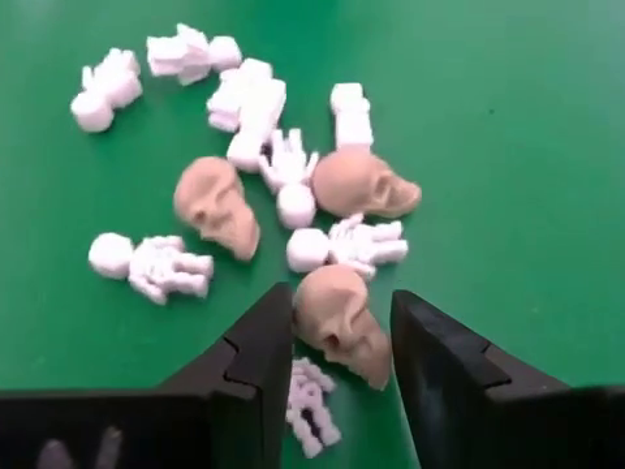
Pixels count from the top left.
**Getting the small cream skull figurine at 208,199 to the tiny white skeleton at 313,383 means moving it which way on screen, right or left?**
right

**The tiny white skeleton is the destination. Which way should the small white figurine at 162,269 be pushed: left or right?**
right

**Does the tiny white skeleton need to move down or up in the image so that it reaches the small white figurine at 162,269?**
up

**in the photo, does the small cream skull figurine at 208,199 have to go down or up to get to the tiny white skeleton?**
down

